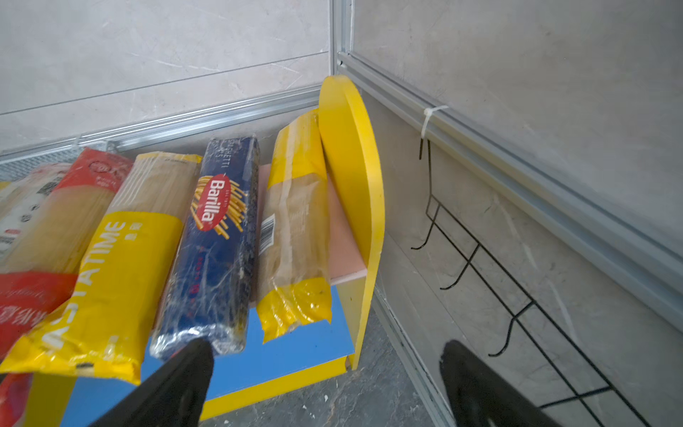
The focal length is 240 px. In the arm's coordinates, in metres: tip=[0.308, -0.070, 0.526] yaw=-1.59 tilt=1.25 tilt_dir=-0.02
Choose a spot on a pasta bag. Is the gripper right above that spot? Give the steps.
Pasta bag: at (292, 289)
Spot straight below the gripper: (327, 389)
Offset right in the image ≈ -0.027 m
Offset up in the image ≈ 0.062 m
Image right, in the arm's axes = (cos(yaw), sin(yaw)) = (cos(-1.59), sin(-1.59)) = (-0.019, -1.000)
Image up, in the arm's axes = (-sin(yaw), cos(yaw)) = (1.000, -0.019)
Move = offset right × image right + offset up × image up = -0.027 × (-0.019, -1.000) + 0.062 × (1.000, -0.019) = (0.063, 0.026) m
Target = tip + move = (0.308, -0.070) + (0.063, 0.026) = (0.371, -0.044) m
Distance to move = √(0.063² + 0.026²) = 0.068 m
Lined up (within 0.02 m)? 0.068 ≥ 0.02, so no
